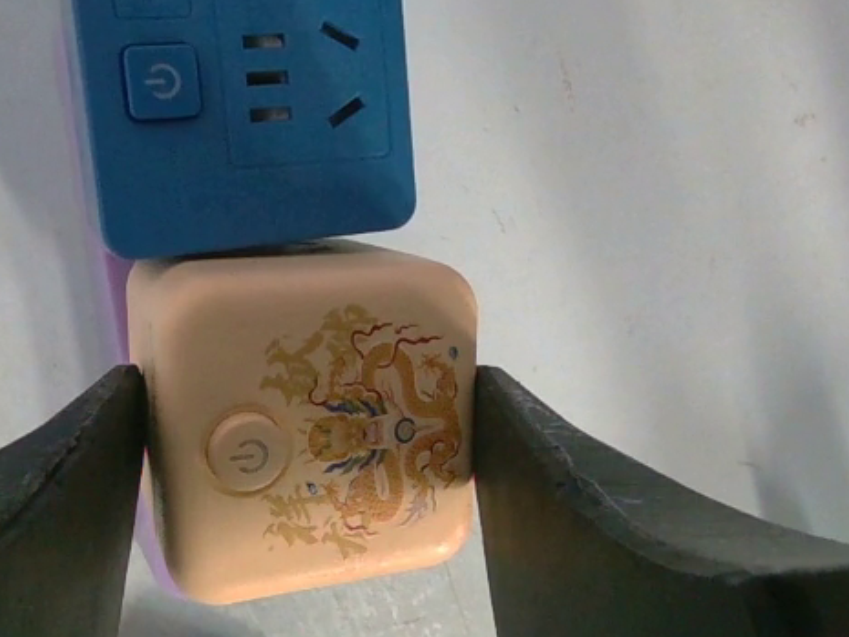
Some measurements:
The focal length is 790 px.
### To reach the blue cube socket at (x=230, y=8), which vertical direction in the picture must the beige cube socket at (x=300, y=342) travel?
up

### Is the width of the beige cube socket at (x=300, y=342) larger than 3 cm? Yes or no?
yes

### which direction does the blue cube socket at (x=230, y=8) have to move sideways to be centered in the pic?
right

